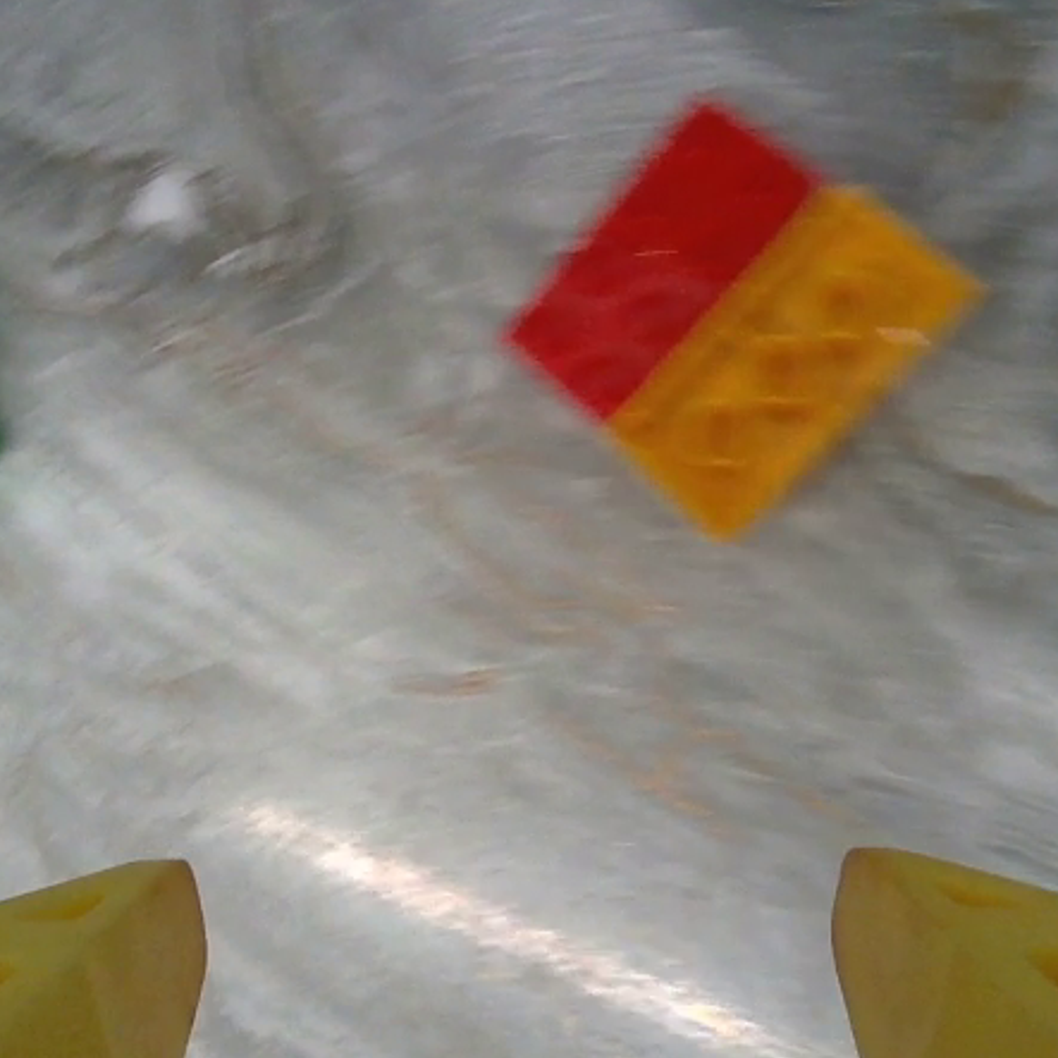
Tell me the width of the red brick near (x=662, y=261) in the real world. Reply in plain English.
A grasp on the red brick near (x=662, y=261) requires a jaw opening of about 29mm.
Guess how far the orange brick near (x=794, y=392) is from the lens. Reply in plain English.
The camera's distance to the orange brick near (x=794, y=392) comes out to 176mm.
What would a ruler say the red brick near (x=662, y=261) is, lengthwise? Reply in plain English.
End to end, the red brick near (x=662, y=261) spans about 61mm.
